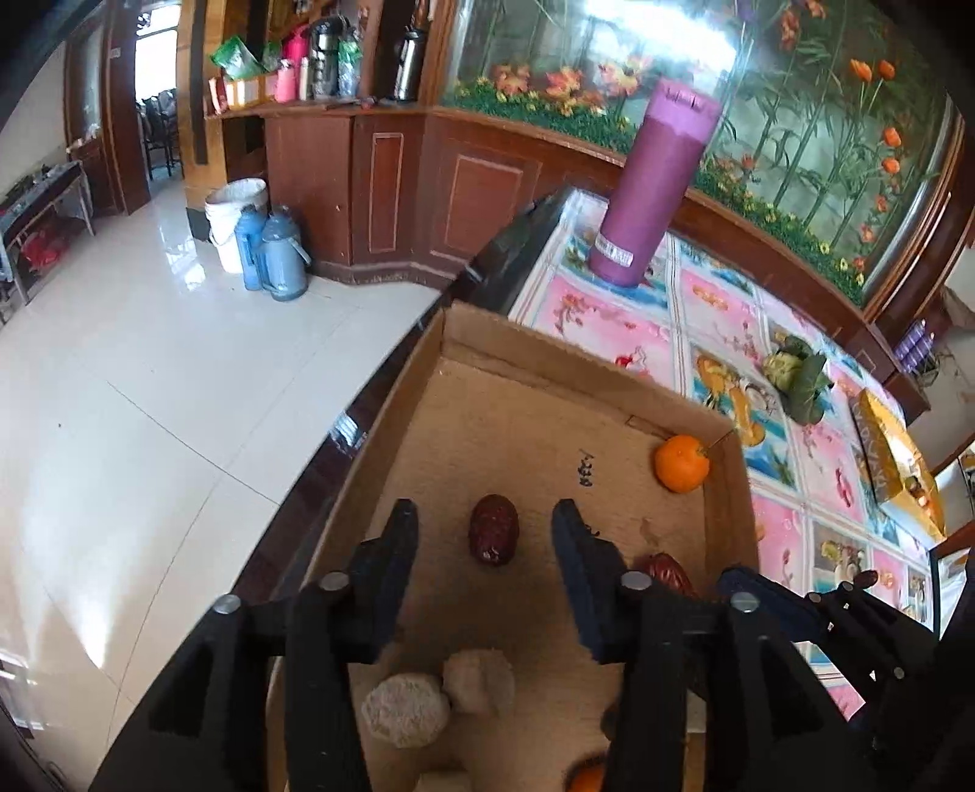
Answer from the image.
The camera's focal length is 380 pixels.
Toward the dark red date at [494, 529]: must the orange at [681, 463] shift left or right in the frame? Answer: left
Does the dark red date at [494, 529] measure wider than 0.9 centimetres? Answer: yes
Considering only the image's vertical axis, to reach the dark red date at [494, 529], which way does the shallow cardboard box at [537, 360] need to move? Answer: down
